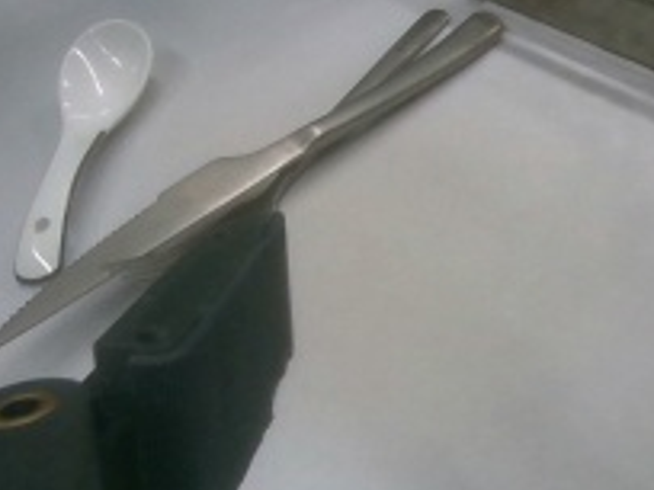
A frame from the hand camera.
What's the camera's distance to the surface at (386, 446)? Report lengths in cm. Leave out the unit.
=> 19.0
The surface at (347, 395) further away than the surface at (524, 193)? Reply YES or NO.
=> NO
Distance of the surface at (123, 392) from the lens? Report lengths in cm. Leave out the unit.
=> 7.0
what's the real distance the surface at (501, 168) to the surface at (524, 193)
Report lengths in cm. Leave out the unit.
=> 1.6
